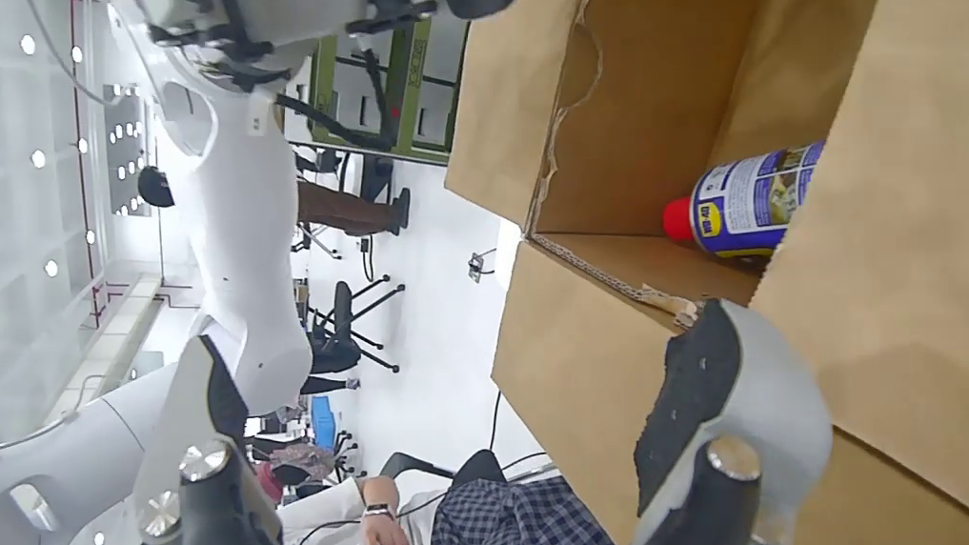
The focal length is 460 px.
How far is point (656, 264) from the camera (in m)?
0.284
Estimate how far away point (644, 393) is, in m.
0.225
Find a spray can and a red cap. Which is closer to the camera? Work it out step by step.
Spray can: pixel (738, 210), depth: about 27.0 cm
Red cap: pixel (676, 216), depth: about 32.8 cm
Depths: 27.0 < 32.8
Closer to the camera: spray can
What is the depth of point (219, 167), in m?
0.276
